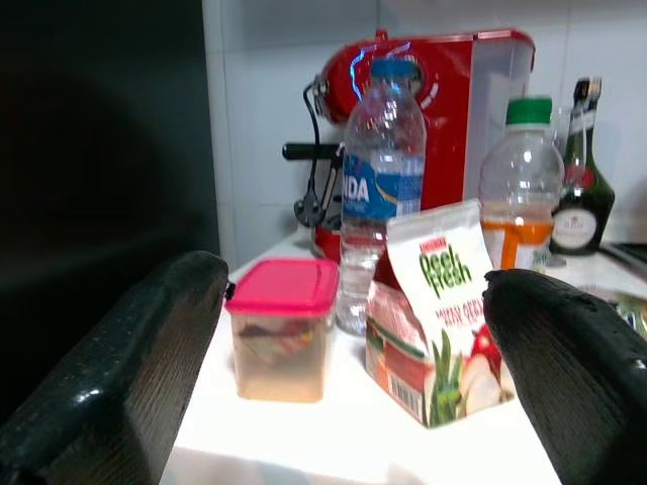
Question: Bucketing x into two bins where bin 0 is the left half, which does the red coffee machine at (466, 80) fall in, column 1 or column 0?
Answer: column 1

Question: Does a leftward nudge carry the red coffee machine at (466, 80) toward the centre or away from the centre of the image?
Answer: toward the centre

